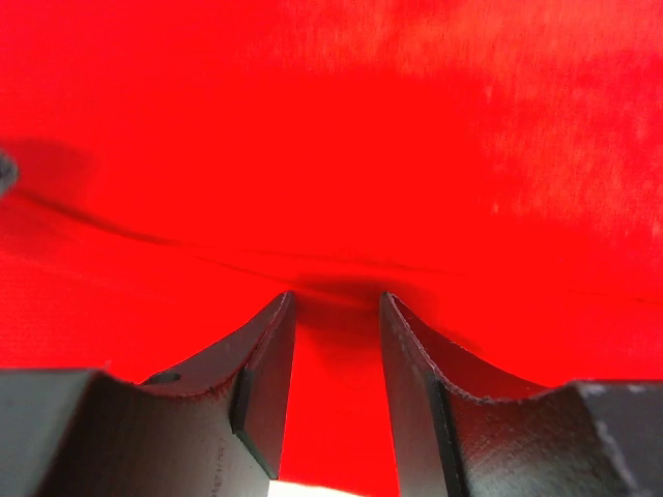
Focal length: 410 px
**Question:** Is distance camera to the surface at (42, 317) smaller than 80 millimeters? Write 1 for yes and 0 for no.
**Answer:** 0

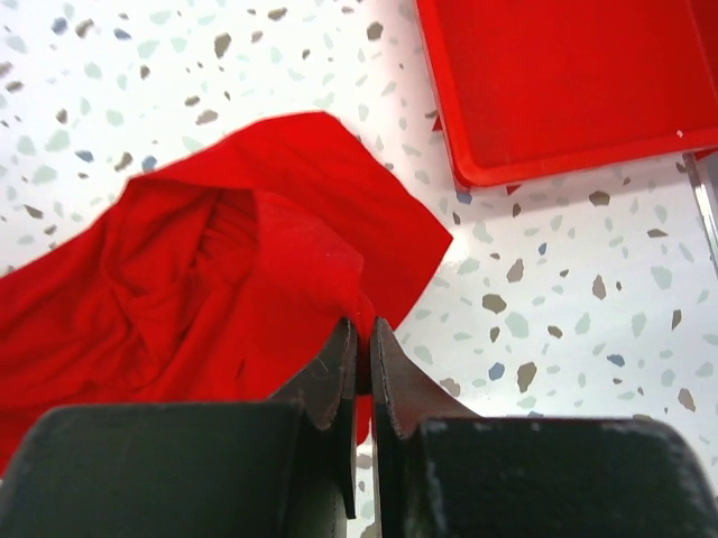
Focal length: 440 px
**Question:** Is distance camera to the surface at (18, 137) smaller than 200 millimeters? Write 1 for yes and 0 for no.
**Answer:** 0

